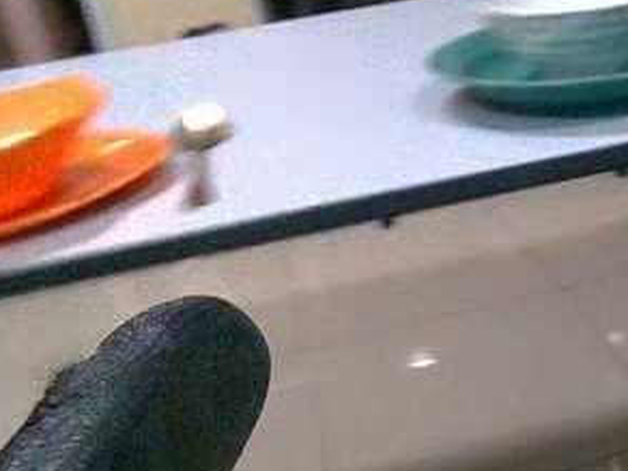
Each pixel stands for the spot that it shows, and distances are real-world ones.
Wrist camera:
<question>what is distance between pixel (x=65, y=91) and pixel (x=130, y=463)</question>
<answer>Roughly 58.2 cm</answer>
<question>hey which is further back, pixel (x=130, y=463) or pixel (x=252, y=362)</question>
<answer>Pixel (x=252, y=362)</answer>
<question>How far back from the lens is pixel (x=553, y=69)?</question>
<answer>Roughly 58.6 cm</answer>
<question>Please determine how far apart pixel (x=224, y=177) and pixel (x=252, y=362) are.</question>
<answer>Roughly 50.3 cm</answer>
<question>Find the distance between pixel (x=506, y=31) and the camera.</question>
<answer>Roughly 59.7 cm</answer>
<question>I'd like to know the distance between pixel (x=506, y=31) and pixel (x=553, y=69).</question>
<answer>Roughly 4.3 cm</answer>
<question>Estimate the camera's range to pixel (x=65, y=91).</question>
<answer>Roughly 62.3 cm</answer>
